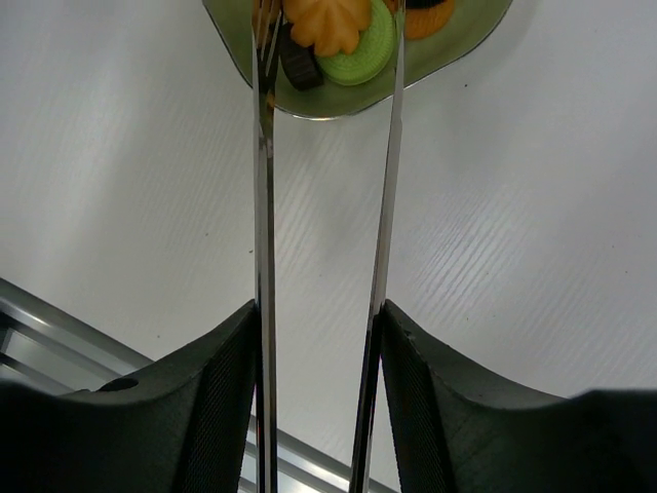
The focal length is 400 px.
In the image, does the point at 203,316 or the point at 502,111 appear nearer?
the point at 502,111

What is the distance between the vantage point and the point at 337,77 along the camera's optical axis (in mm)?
208

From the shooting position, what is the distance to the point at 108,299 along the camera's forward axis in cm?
26.6

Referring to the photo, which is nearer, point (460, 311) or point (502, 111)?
point (502, 111)

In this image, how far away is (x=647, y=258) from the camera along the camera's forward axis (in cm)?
23.2

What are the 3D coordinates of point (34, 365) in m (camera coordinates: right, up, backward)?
(-0.210, -0.082, -0.283)

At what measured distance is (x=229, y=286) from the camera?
25.7 centimetres

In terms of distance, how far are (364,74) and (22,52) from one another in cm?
20.3

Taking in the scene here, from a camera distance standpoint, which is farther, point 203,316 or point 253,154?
point 203,316

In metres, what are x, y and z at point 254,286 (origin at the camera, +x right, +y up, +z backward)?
(-0.047, -0.023, -0.255)

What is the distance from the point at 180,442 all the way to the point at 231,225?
0.633 feet

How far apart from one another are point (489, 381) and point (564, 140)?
7.65 inches

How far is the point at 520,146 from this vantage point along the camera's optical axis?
8.84 inches

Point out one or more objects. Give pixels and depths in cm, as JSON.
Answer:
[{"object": "green disc", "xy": [359, 57], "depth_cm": 20.4}, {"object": "light green plate", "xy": [308, 106], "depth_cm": 20.7}]

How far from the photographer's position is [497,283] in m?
0.243

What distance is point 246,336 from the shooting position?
0.115 m

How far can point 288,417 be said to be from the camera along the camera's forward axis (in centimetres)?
27.6

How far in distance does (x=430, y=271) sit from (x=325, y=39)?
0.462ft
